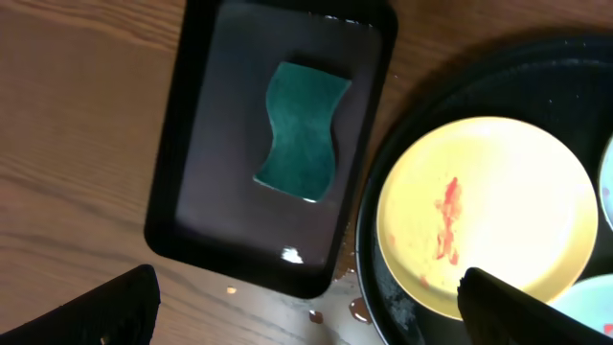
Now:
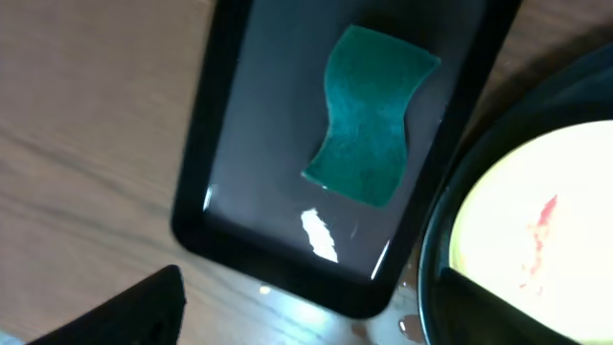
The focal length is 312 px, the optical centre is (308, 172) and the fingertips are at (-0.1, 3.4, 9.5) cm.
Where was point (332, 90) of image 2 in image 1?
[273, 111]
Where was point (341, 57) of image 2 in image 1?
[277, 86]
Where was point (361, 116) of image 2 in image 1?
[295, 129]
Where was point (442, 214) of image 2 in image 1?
[367, 203]
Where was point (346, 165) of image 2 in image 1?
[287, 169]
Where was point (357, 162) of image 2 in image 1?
[296, 166]
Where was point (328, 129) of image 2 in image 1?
[272, 142]
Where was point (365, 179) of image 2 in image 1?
[303, 179]
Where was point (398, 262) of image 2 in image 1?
[338, 246]
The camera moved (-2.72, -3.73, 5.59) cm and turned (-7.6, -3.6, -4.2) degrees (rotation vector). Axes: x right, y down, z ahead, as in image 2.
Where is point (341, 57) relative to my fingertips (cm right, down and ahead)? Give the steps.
In image 1: (277, 86)
Lens distortion: small
Corrected for the turn = (277, 86) rotated by (7.6, 3.6, 4.2) degrees = (304, 38)
Shift in x = 304 - 341 = -37 px
Pixels from centre = 304 - 308 = -4 px
Depth = (focal length * move right - pixels from centre * move ahead) / shift = (312 * (-2.72) - (-4) * 5.59) / (-37) = (-848.64 - (-22.36)) / (-37) = -826.28 / (-37) = 22.3 cm
Right of the camera = (x - centre x) * depth / focal length = (341 - 308) * 22.3 / 312 = 2.4 cm
Down from the camera = (y - centre y) * depth / focal length = (57 - 172) * 22.3 / 312 = -8.2 cm
Offset = (right, down, depth) - fingertips = (2.4, -8.2, 22.3) - (-0.1, 3.4, 9.5) = (2.5, -11.6, 12.8) cm
Between the fingers? no
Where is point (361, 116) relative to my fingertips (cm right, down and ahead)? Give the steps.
In image 1: (295, 129)
Lens distortion: small
Corrected for the turn = (295, 129) rotated by (7.6, 3.6, 4.2) degrees = (319, 86)
Shift in x = 319 - 361 = -42 px
Pixels from centre = 319 - 308 = 11 px
Depth = (focal length * move right - pixels from centre * move ahead) / shift = (312 * (-2.72) - 11 * 5.59) / (-42) = (-848.64 - 61.49) / (-42) = -910.13 / (-42) = 21.7 cm
Right of the camera = (x - centre x) * depth / focal length = (361 - 308) * 21.7 / 312 = 3.7 cm
Down from the camera = (y - centre y) * depth / focal length = (116 - 172) * 21.7 / 312 = -3.9 cm
Offset = (right, down, depth) - fingertips = (3.7, -3.9, 21.7) - (-0.1, 3.4, 9.5) = (3.8, -7.3, 12.2) cm
Between the fingers? no
